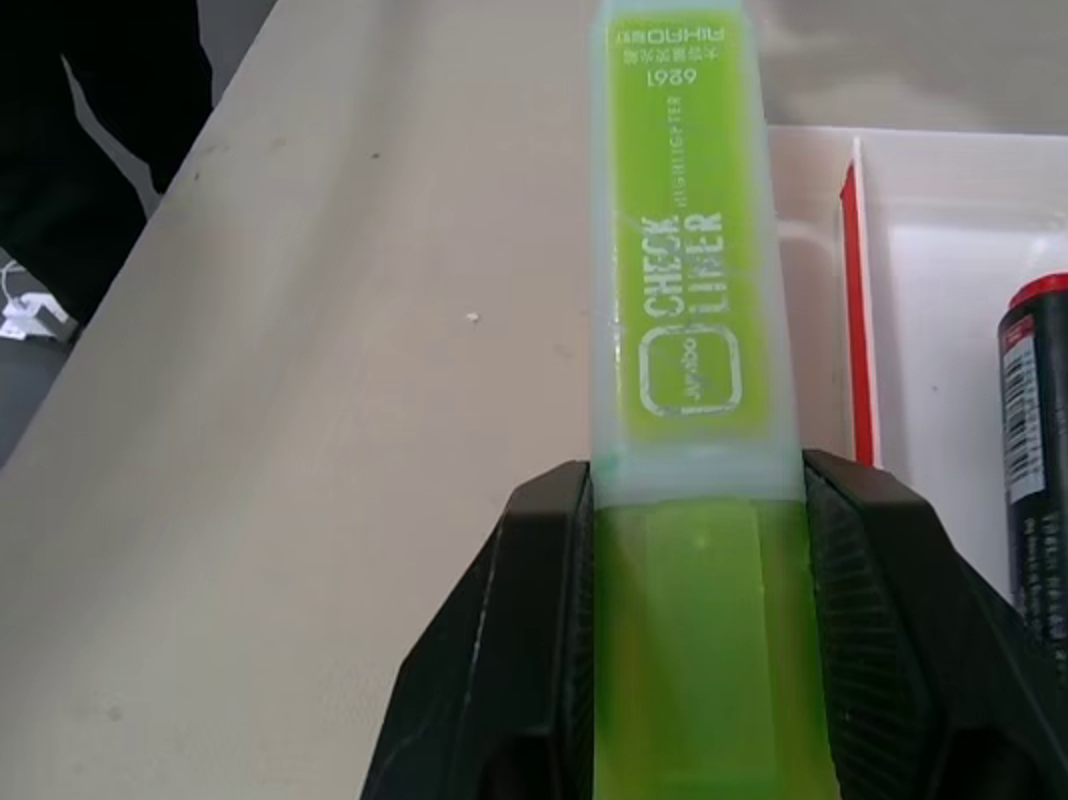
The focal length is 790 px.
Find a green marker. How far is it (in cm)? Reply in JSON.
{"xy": [709, 685], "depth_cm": 8.1}
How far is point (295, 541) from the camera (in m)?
0.131
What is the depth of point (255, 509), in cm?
13.4
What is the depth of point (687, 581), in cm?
8.4
